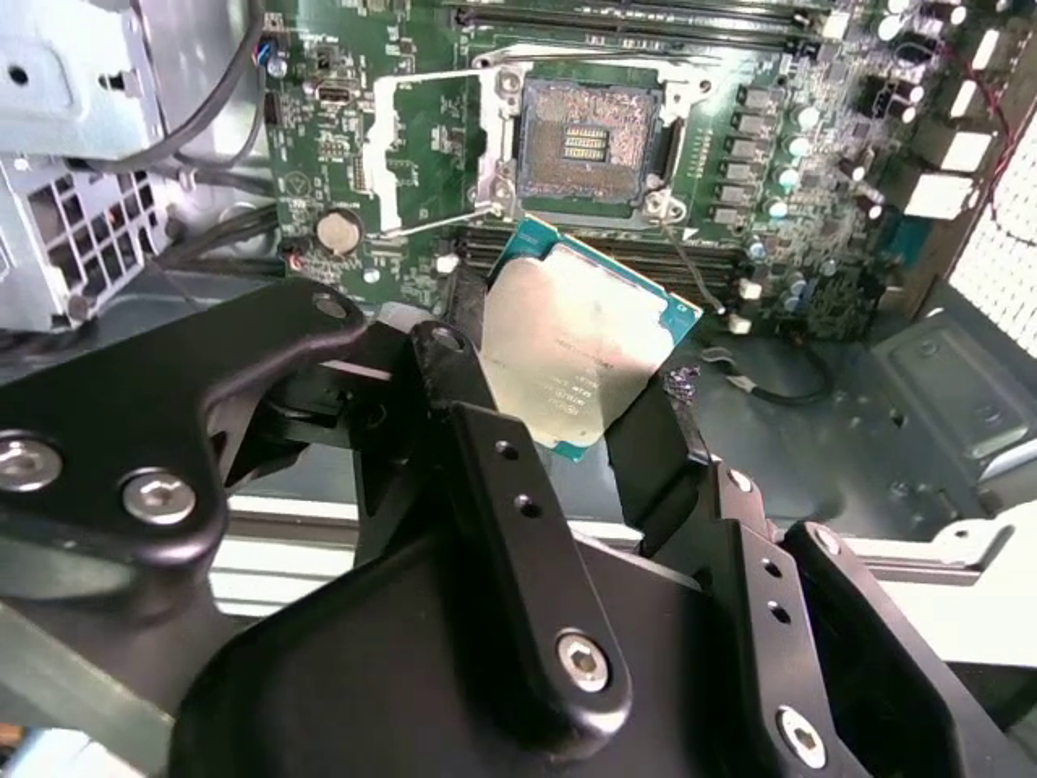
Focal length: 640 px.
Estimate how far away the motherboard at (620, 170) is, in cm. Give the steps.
Real size ≈ 30.3 cm
Edges: (274, 170), (977, 170)
Size in pixels = 977 − 274 = 703 px
Distance from the camera = focal length × real size ÷ size in pixels = 640 × 30.3 ÷ 703 = 27.6 cm
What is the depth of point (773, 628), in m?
0.08
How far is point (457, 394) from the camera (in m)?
0.10
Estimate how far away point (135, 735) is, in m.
0.06
